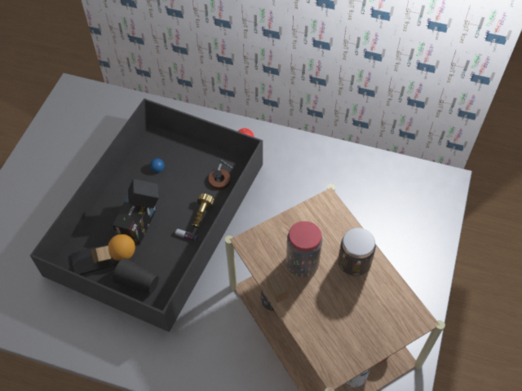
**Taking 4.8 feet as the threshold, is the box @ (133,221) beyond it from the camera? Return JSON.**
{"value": true}

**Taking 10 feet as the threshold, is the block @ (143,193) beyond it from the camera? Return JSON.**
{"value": false}

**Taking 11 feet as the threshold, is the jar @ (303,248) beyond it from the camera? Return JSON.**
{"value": false}

